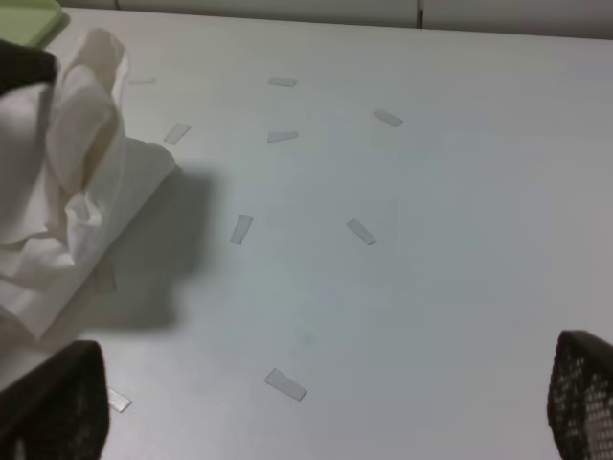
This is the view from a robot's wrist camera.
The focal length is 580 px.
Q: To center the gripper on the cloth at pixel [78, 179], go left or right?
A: Left
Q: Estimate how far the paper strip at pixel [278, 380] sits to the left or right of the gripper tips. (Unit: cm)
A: Left 2.2 centimeters
